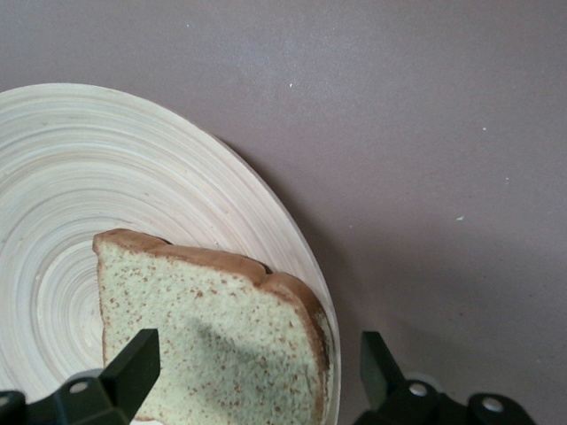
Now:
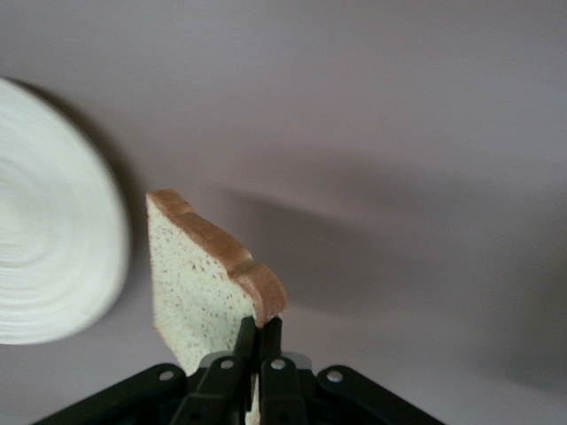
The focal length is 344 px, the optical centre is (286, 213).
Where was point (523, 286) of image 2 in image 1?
out of view
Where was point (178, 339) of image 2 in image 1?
moved
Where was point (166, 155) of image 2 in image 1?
[398, 287]
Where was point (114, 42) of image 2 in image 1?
[359, 90]
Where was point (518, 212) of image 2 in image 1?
out of view
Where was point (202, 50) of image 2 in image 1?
[520, 119]
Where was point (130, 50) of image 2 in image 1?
[383, 107]
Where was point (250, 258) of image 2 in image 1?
moved
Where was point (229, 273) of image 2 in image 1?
moved
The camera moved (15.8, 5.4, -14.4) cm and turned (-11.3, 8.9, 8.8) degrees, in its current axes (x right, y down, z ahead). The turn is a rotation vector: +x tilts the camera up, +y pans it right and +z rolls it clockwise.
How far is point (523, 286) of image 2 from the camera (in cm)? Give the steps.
Match in image 1: out of view, so can't triangulate
Depth ≈ 39.4 cm
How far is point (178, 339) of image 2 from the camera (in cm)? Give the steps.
Match in image 1: it moved, so can't triangulate
Depth ≈ 20.6 cm
